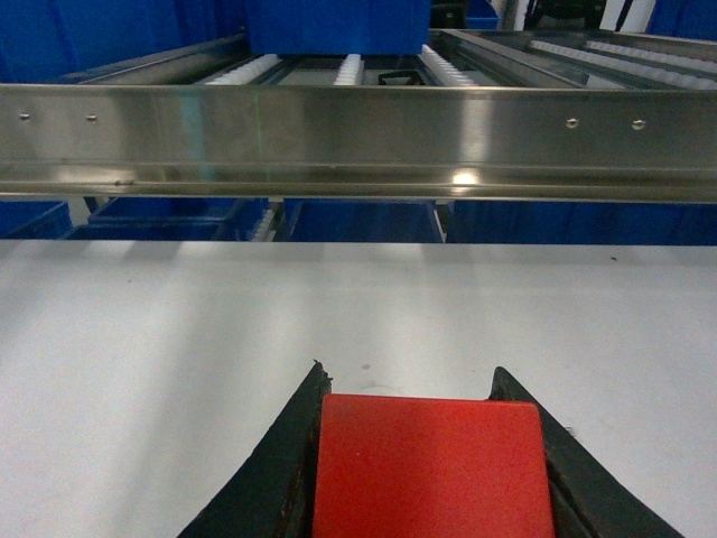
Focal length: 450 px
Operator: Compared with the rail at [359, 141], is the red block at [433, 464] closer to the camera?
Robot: Yes.
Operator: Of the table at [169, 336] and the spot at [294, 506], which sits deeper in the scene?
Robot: The table at [169, 336].
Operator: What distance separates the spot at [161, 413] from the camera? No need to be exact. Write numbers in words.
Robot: Thirty-four centimetres.
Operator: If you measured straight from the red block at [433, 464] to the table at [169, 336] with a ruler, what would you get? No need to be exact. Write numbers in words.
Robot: Thirty-nine centimetres.
